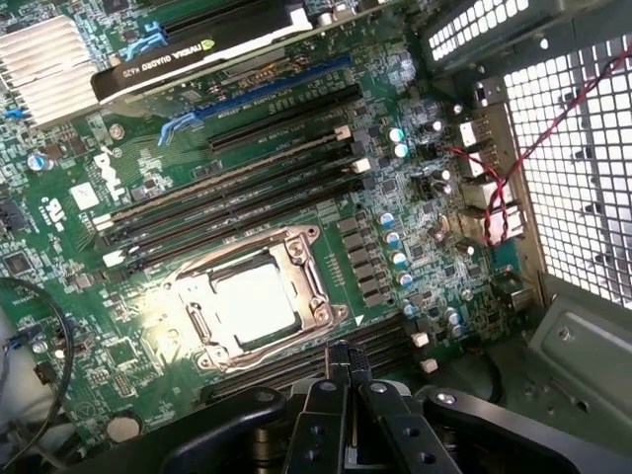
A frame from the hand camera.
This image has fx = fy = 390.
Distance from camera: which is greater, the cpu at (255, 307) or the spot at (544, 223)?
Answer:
cpu at (255, 307)
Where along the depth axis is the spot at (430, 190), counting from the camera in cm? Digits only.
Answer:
23
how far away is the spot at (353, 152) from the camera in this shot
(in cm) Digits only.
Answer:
21
